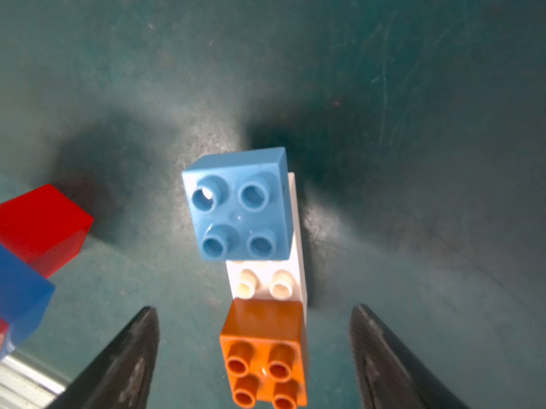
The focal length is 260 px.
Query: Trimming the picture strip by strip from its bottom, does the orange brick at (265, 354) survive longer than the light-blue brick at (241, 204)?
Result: no
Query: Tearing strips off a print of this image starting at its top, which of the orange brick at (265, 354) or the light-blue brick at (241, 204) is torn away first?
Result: the light-blue brick
